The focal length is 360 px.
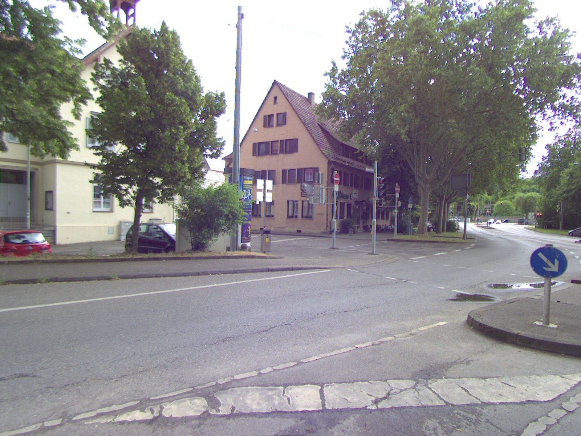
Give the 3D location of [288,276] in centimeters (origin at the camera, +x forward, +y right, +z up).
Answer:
(913, -6, -143)

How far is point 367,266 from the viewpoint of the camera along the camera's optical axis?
1133 cm

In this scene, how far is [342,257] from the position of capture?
1363cm

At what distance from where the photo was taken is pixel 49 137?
13286 millimetres

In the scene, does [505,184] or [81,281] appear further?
[505,184]

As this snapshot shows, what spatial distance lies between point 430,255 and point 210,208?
9594 mm

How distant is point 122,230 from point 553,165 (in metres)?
82.6

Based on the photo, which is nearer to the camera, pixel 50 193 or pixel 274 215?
pixel 50 193

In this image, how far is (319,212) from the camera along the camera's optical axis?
3273cm

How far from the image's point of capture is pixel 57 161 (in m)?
20.3

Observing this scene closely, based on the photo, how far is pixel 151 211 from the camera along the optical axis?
81.0ft

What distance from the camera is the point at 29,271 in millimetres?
7732

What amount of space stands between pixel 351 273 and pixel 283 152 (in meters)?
26.4

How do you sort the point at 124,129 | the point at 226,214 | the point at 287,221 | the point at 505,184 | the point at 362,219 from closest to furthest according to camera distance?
the point at 124,129 < the point at 226,214 < the point at 287,221 < the point at 362,219 < the point at 505,184

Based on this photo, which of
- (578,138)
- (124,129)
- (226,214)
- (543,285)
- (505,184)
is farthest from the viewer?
(578,138)

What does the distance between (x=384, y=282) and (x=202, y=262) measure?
4.88 meters

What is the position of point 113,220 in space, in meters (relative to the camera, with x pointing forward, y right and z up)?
(22.79, -11.30, -0.18)

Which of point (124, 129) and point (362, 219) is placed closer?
point (124, 129)

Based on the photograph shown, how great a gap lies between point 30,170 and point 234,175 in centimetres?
1518

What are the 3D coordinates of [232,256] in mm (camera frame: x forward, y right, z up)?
(11357, -1852, -1180)

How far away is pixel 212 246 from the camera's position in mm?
14145

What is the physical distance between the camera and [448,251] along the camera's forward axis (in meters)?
17.1

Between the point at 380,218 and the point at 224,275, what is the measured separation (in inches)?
1530
